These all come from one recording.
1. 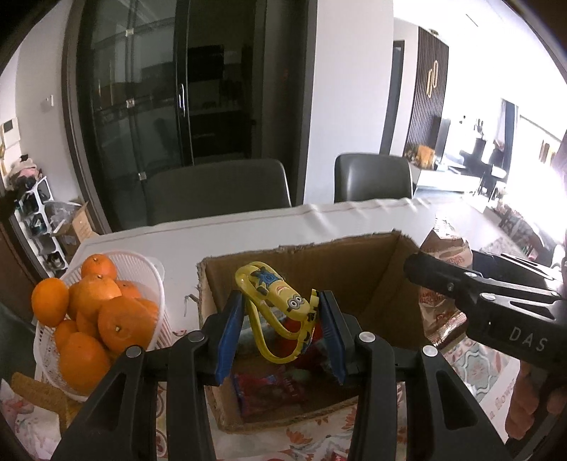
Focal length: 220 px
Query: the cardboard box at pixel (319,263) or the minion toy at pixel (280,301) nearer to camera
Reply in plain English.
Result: I'd say the minion toy.
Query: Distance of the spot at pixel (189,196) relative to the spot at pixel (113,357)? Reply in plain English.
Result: That's roughly 16 in.
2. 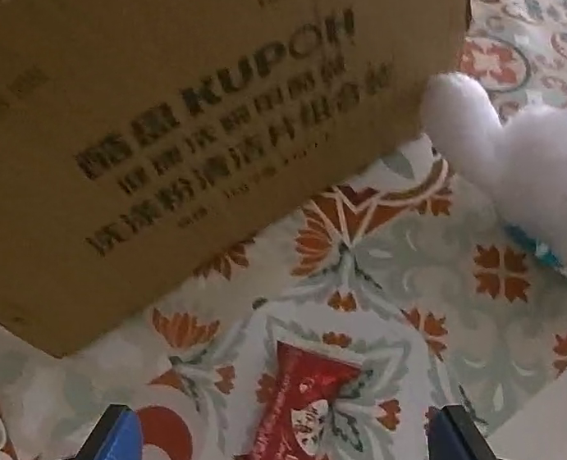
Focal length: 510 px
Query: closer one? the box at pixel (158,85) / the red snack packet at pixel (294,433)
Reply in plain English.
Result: The nearer one is the box.
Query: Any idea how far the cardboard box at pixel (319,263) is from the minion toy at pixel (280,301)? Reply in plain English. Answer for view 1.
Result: Straight line: 5 in.
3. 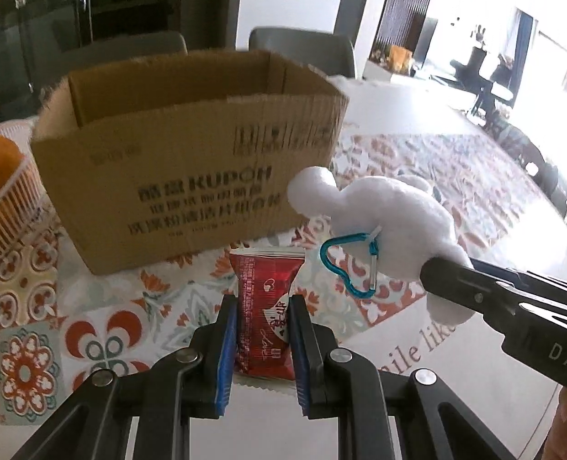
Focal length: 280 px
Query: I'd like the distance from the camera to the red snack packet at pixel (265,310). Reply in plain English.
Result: Looks like 4 in.
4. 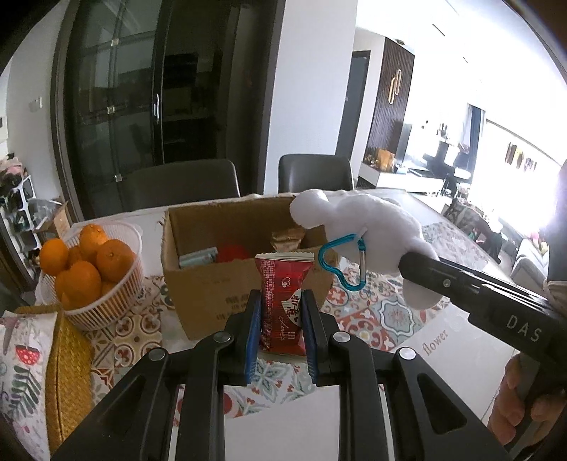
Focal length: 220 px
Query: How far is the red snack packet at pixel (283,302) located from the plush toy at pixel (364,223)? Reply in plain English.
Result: roughly 3 in
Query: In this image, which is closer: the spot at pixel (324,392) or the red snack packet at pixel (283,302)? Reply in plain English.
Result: That's the red snack packet at pixel (283,302).
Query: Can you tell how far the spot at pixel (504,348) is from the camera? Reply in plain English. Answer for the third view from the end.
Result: Depth: 7 in.
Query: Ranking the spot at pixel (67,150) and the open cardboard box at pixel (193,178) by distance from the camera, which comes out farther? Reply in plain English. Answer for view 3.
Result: Probably the open cardboard box at pixel (193,178).
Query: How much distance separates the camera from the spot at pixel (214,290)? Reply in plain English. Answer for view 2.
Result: Roughly 9 in from the viewpoint.
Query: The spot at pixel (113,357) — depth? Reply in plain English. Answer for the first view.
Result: 6 in.
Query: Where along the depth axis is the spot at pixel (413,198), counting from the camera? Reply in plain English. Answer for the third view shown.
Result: Depth: 5 in.
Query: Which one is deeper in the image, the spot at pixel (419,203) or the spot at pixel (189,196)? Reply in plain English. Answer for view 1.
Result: The spot at pixel (419,203) sits farther back.
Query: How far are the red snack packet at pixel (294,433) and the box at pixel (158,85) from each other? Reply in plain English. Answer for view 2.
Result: They're about 5 in apart.
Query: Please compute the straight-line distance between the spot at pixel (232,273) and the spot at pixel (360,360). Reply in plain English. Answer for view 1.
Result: Roughly 6 in.
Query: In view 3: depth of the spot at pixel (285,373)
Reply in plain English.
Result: About 4 in from the camera.
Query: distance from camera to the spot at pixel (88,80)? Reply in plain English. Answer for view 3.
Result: Its depth is about 8 in.
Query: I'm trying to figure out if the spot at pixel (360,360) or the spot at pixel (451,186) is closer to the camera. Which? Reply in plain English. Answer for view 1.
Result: I'd say the spot at pixel (360,360).
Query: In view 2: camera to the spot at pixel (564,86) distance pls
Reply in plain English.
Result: Roughly 10 in.
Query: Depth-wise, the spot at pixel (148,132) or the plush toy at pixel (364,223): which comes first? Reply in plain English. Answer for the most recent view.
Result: The plush toy at pixel (364,223) is nearer the lens.
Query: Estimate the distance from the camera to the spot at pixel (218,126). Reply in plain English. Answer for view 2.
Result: Somewhere near 7 in.
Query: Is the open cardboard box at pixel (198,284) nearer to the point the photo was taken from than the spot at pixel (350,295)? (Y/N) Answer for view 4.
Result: Y
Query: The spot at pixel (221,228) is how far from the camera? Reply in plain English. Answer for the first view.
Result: 19 in or so.
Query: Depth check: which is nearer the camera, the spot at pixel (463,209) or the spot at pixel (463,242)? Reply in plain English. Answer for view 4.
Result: The spot at pixel (463,242) sits closer.
